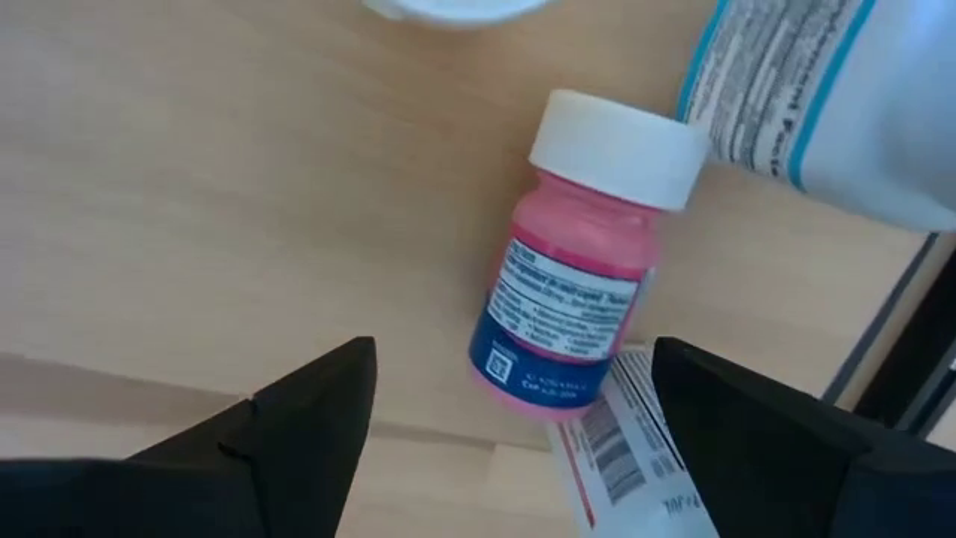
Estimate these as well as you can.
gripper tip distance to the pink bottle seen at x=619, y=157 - 1.9 inches
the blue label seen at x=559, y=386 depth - 4.7 inches
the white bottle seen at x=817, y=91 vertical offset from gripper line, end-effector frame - Up: 2.2 inches
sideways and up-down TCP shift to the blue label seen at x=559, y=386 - Right: 0.4 inches and down: 0.5 inches
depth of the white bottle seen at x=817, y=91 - 3.4 inches
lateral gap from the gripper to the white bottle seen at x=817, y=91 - Right: 2.0 inches
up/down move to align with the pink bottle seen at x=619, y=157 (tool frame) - Up: 1.7 inches
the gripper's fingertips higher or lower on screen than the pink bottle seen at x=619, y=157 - Lower
